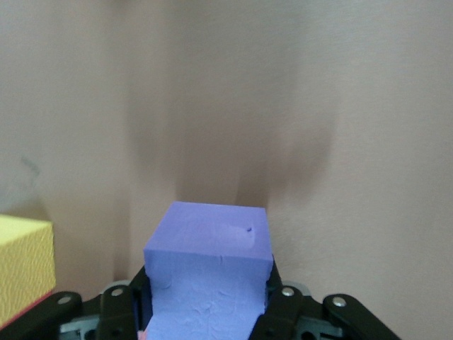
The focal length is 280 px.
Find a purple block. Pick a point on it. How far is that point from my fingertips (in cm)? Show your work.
Where the fingertips would meet: pixel (211, 276), depth ≈ 16.4 cm
Purple block: pixel (208, 253), depth ≈ 12.2 cm
Ahead = object depth − fingertip depth = 12.2 − 16.4 = -4.2 cm
Right of the fingertips ≈ 0.1 cm
Down from the fingertips ≈ -2.7 cm
Distance = √(ahead² + right² + down²) = √((-4.2)² + 0.1² + (-2.7)²) = 5.0 cm
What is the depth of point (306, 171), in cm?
19.2
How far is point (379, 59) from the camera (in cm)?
17.3
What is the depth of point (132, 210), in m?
0.22
